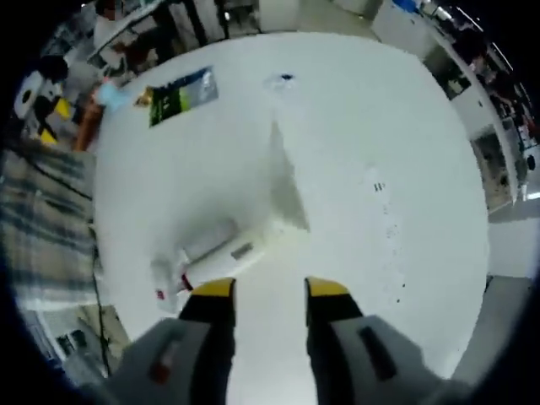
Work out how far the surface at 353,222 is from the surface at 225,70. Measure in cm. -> About 39.2 centimetres
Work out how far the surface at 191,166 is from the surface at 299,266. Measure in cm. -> About 22.9 centimetres
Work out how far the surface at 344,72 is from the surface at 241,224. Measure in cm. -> About 39.3 centimetres
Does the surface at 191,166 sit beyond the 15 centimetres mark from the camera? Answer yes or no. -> Yes
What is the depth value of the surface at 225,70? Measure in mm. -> About 298 millimetres
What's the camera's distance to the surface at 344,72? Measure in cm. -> About 30.2 centimetres
